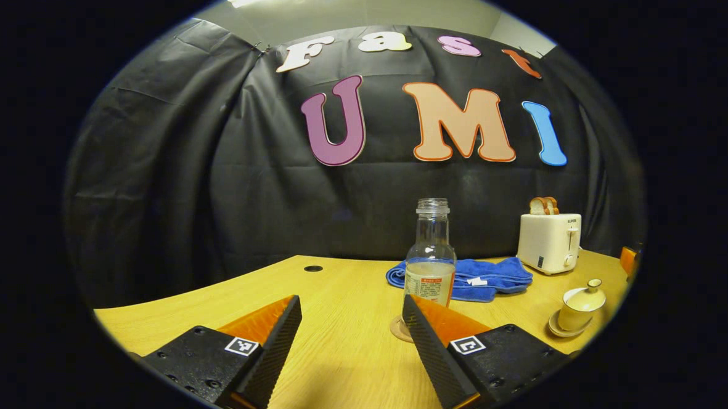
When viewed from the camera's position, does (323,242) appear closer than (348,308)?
No

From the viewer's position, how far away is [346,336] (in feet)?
0.71

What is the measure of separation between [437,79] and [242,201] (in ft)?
2.97

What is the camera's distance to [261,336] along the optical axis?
2.98 inches

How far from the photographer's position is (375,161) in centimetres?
59.3

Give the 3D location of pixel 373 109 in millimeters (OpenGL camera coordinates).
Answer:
(37, 358, -591)

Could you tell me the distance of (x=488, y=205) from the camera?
509 millimetres

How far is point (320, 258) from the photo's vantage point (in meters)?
0.63

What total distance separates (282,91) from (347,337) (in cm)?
94.2

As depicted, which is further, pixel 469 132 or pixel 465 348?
pixel 469 132

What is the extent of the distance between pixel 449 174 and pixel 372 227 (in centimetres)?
29.2

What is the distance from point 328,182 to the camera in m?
0.64

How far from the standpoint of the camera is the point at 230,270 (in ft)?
2.25

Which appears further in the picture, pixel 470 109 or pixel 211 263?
pixel 211 263

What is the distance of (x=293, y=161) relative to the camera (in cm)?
66.0

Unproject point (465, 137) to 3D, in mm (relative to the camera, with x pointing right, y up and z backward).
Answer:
(309, 234, -512)

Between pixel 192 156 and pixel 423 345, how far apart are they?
3.107 feet

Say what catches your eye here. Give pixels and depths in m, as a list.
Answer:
- counter (339, 357): 0.168 m
